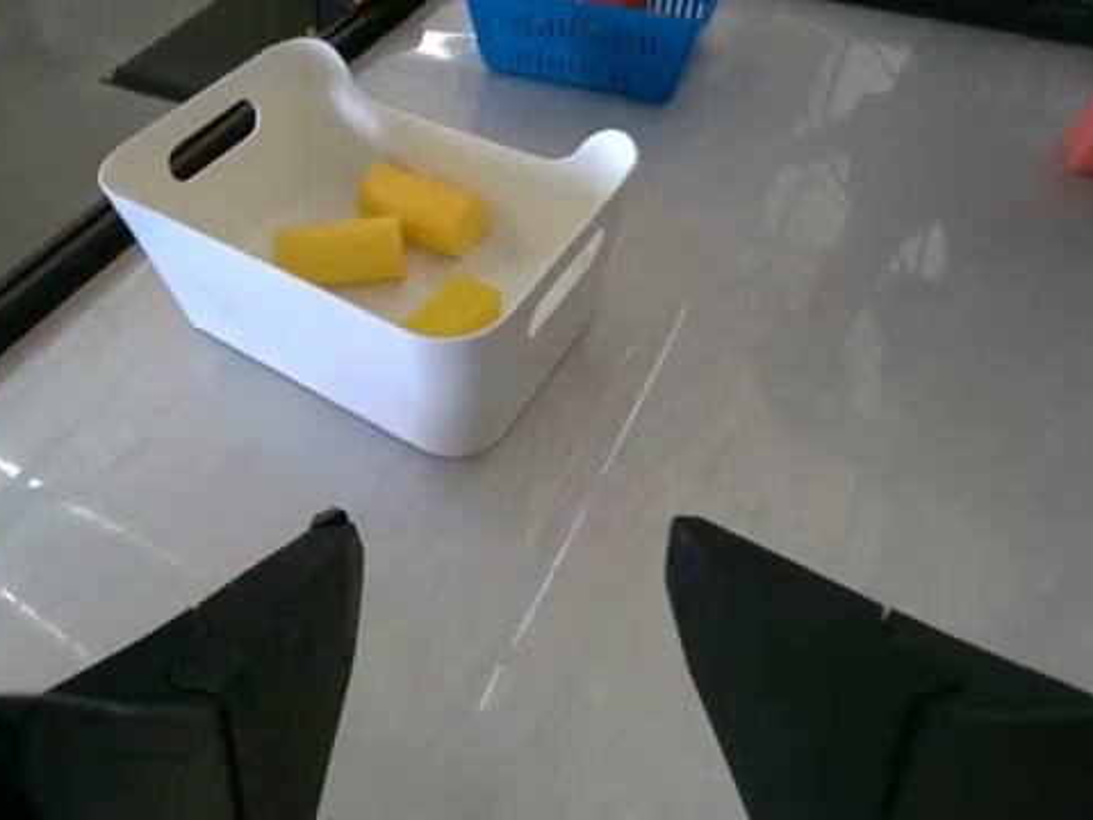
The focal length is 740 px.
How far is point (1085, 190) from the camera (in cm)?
40.0
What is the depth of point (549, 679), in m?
0.257
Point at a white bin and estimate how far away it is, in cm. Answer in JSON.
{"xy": [297, 333], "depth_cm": 30.0}
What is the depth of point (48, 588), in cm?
28.6
